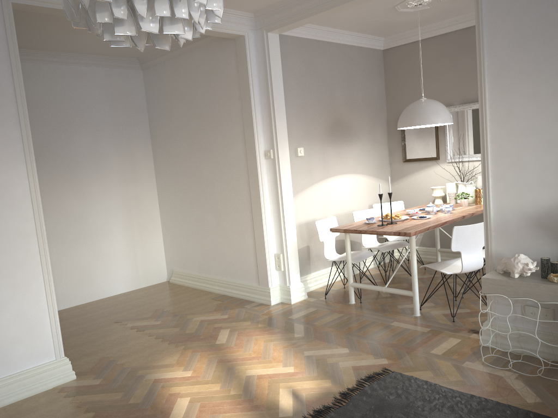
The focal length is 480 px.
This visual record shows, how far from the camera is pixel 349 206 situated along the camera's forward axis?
568 cm

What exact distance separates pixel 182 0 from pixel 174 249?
17.1 ft

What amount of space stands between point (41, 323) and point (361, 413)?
2.24 m

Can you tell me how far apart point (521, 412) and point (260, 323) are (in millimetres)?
2270

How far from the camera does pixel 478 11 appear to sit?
3.13 meters

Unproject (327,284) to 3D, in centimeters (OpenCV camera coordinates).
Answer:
(53, 76, 536)

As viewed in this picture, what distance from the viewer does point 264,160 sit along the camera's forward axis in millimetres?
4736

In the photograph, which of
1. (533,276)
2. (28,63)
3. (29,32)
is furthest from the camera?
(28,63)

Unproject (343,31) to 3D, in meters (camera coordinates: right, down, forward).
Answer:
(0.71, -2.07, 5.38)

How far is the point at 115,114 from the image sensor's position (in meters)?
5.74

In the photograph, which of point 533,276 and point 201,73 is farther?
point 201,73

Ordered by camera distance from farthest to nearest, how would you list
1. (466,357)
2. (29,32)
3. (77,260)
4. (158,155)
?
1. (158,155)
2. (77,260)
3. (29,32)
4. (466,357)

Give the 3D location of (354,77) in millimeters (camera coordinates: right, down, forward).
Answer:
(889, -1640, 5690)

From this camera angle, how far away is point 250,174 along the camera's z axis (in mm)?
4767

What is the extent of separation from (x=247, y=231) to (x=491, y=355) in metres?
2.58

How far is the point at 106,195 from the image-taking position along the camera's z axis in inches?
224

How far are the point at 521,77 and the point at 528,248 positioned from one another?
1.08 meters

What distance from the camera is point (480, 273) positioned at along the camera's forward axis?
17.2 feet

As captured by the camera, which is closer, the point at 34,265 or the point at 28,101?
the point at 34,265

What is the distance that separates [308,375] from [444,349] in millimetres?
1001

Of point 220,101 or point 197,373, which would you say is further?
point 220,101

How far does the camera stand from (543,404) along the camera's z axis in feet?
8.50

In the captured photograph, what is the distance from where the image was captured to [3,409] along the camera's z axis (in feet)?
10.2
